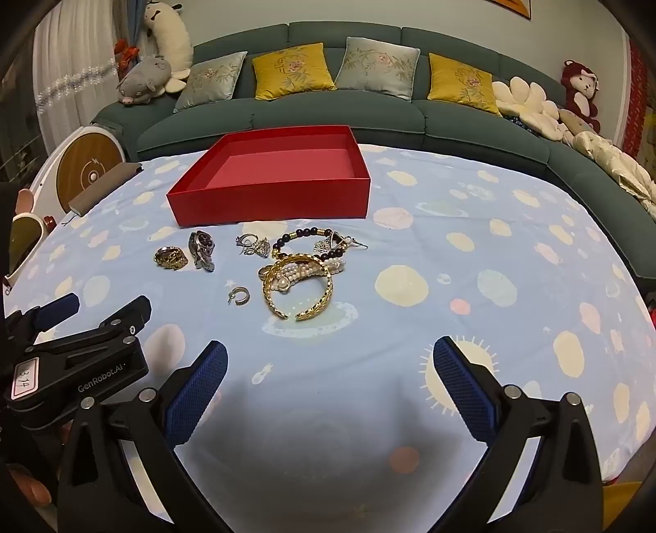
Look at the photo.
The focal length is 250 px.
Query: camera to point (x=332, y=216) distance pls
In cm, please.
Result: Somewhere near 28 cm.
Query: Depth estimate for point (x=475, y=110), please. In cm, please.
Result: Estimated at 92 cm.
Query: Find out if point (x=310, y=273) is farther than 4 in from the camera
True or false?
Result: True
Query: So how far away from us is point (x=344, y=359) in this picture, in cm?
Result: I'd estimate 17 cm.
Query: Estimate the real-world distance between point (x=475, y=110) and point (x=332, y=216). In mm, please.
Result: It's about 1202 mm.
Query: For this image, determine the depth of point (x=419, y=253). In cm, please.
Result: That's 24 cm.
